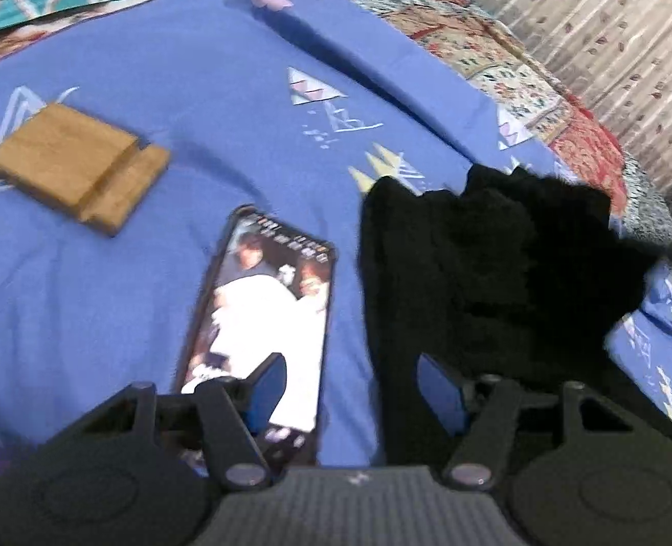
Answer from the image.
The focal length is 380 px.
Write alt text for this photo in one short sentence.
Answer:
A gripper reaches over a blue patterned sheet holding a lit phone, a black cloth and a brown block-like object.
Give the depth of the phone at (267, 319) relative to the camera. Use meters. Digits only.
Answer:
0.203
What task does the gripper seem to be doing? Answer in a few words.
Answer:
Possibly reaching for an item on a bed
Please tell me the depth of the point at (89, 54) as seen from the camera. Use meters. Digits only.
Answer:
0.269
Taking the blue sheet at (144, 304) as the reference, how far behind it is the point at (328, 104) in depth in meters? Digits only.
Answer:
0.221
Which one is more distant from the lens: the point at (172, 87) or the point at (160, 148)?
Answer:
point at (172, 87)
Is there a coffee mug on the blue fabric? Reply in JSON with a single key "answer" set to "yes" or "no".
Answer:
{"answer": "no"}
